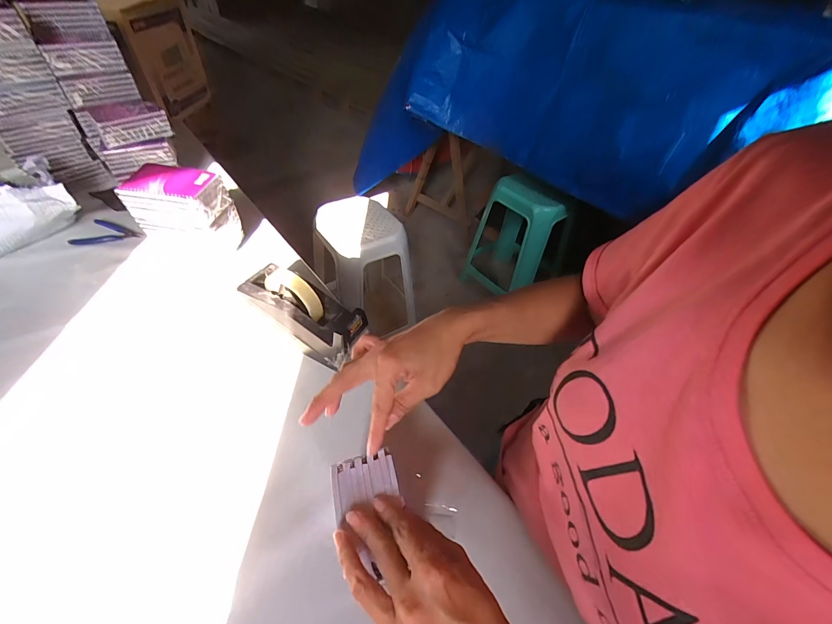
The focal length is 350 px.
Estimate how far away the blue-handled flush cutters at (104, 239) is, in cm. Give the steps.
Opposite edges: (67, 242), (138, 232)
True size ≈ 14.8 cm
Size in pixels = √((138 - 67)² + (242 - 232)²) = 72 px
Depth = focal length × true size / size in pixels = 350 × 14.8 / 72 = 71.9 cm
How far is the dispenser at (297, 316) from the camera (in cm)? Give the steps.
Opposite edges: (251, 276), (349, 359)
True size ≈ 19.6 cm
Size in pixels = √((349 - 251)² + (359 - 276)²) = 128 px
Depth = focal length × true size / size in pixels = 350 × 19.6 / 128 = 53.6 cm
